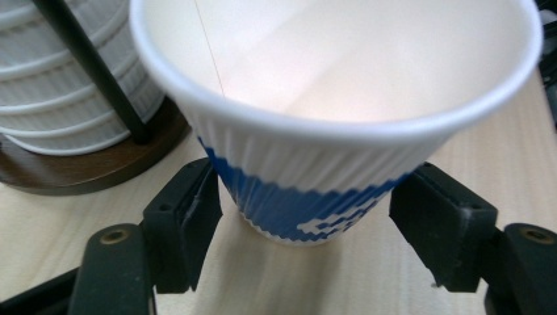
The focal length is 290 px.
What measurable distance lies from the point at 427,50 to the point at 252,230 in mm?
93

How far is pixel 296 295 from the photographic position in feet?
0.370

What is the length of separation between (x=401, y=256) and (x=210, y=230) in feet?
0.285

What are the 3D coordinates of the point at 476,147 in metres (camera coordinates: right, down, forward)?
(0.110, -0.005, 0.156)

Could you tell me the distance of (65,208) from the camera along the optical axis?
0.401 ft

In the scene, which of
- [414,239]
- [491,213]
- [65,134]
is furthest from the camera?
[65,134]

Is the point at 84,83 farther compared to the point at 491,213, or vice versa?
the point at 84,83

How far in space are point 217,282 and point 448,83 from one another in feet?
0.342

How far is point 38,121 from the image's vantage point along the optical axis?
0.333 feet

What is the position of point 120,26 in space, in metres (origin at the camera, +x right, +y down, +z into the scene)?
(-0.055, -0.045, 0.098)

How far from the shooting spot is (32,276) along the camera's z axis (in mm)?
109

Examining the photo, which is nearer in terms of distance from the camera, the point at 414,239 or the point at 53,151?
the point at 414,239

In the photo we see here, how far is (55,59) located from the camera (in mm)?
85

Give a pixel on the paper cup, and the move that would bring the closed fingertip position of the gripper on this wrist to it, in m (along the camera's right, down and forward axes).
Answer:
(315, 131), offset (-0.005, -0.010, -0.073)

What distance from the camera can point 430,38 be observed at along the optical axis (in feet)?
0.229

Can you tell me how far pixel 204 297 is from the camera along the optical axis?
11.0cm

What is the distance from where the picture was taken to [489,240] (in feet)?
0.203
